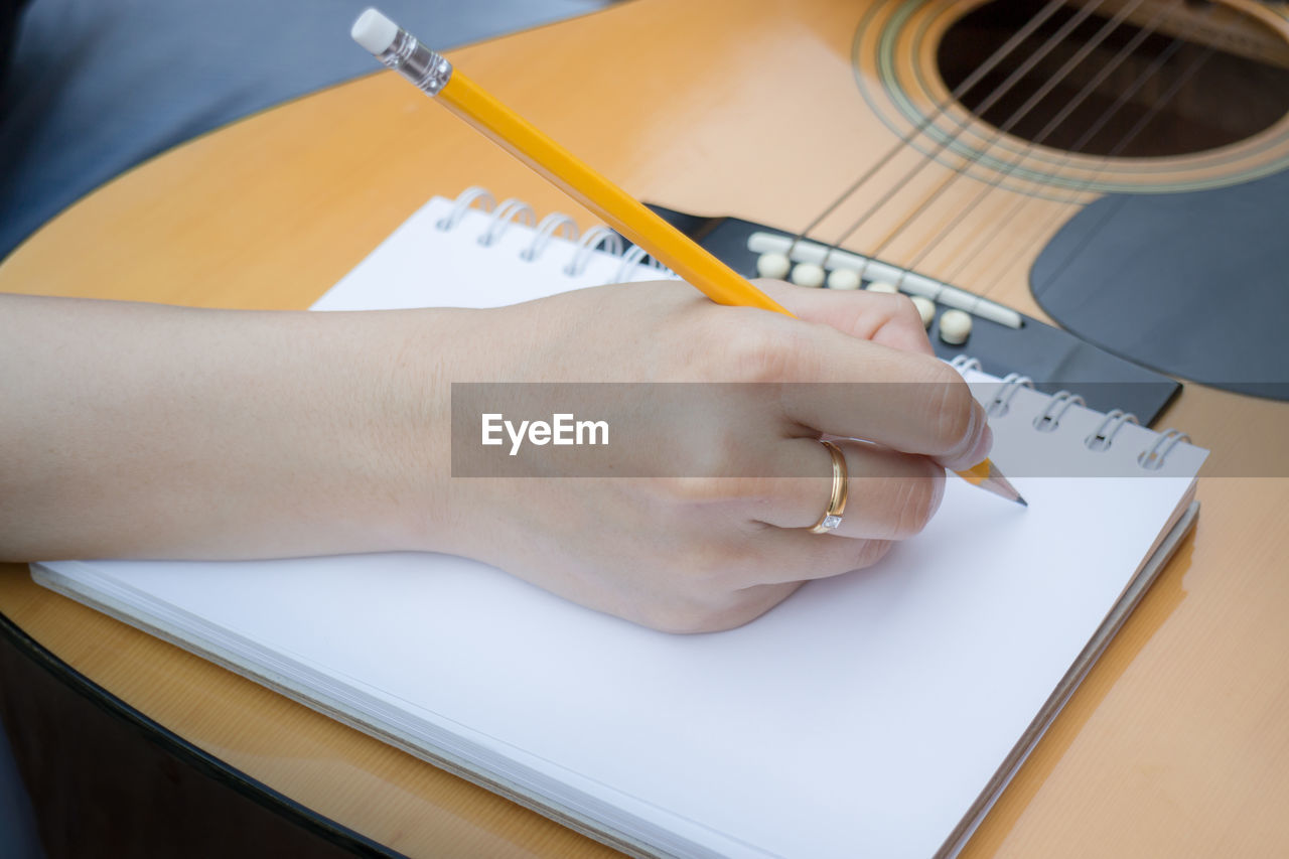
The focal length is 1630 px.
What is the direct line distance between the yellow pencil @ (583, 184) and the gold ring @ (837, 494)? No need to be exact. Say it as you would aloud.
Nine centimetres

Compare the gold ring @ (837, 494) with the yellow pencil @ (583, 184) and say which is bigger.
The yellow pencil

